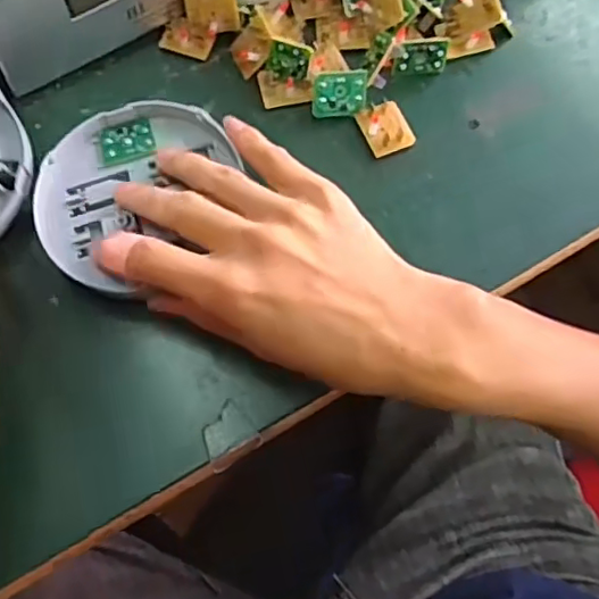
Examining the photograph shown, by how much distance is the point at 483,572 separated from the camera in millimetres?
510

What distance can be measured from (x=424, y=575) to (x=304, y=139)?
0.32 metres

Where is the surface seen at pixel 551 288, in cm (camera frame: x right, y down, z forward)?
(39.9, -2.2, 110.6)

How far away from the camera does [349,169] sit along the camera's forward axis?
368 millimetres

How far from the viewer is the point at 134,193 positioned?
319mm

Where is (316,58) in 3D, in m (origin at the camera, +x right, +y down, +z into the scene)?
(0.009, -0.138, 0.373)

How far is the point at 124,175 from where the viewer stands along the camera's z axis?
13.42 inches

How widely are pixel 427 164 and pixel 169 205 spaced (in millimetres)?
153

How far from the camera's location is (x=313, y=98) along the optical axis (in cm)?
36.7

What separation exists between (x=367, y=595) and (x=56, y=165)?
363 mm

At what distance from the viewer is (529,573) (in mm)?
507

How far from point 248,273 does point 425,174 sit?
5.84 inches

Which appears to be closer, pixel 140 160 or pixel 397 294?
pixel 397 294

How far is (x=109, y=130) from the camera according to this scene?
1.141 ft

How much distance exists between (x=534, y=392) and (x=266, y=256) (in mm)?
121

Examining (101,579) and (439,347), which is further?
(101,579)

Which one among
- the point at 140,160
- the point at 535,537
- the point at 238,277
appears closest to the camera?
the point at 238,277

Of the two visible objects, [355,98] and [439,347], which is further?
[355,98]

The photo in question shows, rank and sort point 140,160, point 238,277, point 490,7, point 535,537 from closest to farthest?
point 238,277 → point 140,160 → point 490,7 → point 535,537

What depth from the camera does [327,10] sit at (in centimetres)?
38.5

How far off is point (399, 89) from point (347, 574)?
34.5 centimetres

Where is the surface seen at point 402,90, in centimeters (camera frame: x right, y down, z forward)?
(5.9, -12.2, 38.5)

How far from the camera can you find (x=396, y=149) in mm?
368
